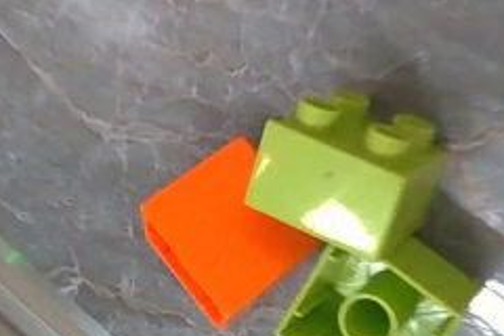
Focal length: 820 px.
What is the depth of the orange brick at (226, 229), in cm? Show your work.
Real span ≈ 3.2 cm
Endpoints: (185, 173), (269, 286)
Apparent span = √((269 − 185)² + (286 − 173)²) = 141 px
Depth = focal length × real span ÷ apparent span = 820 × 3.2 ÷ 141 = 18.6 cm
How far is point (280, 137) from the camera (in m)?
0.166
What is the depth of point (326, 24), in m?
0.192
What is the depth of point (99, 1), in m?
0.213
